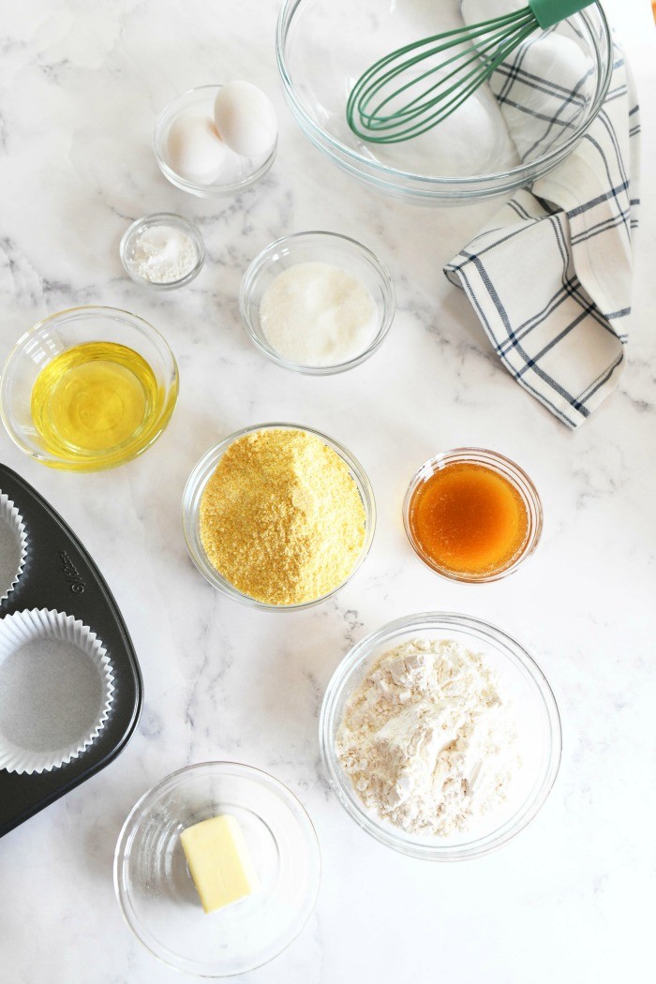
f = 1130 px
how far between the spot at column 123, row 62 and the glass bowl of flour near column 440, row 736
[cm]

44.0 centimetres

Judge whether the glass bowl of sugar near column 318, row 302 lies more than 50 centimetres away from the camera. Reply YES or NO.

YES

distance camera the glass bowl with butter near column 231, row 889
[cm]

61.7 centimetres

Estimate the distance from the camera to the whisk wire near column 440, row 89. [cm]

64.3 centimetres

